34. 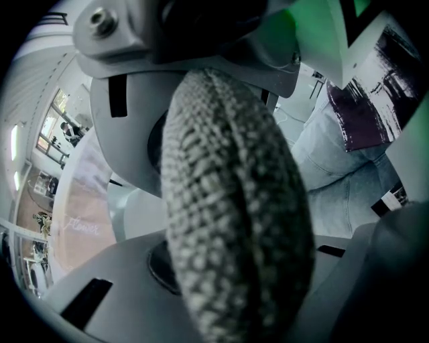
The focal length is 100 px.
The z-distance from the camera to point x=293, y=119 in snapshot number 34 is 112.0 centimeters.
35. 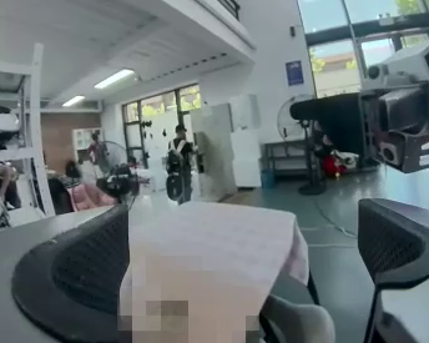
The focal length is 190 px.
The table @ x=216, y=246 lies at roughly 74.1 centimeters from the camera.
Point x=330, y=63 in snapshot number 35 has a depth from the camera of 278.6 centimeters.
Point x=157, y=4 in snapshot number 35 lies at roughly 133.9 centimeters from the camera.
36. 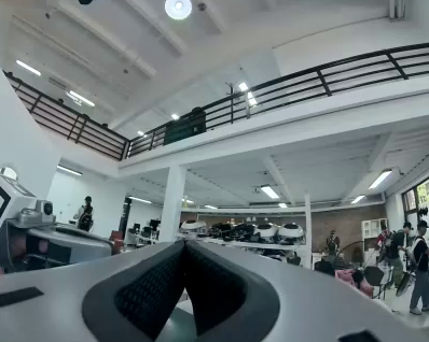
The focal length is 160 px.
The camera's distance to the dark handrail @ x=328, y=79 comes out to 223.8 centimeters.
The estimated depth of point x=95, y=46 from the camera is 375.7 centimeters.
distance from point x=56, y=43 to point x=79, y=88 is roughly 225.0 centimeters
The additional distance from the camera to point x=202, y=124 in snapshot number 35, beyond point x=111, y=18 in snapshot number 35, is 212.5 centimeters.
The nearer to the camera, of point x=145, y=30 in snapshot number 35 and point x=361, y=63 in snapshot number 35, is point x=145, y=30 in snapshot number 35.
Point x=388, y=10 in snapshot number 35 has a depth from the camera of 178.3 centimeters.
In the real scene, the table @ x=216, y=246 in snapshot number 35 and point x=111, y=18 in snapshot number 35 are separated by 275.6 centimeters, point to point.
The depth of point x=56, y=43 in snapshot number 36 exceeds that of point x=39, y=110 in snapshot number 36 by 46.1 centimeters.
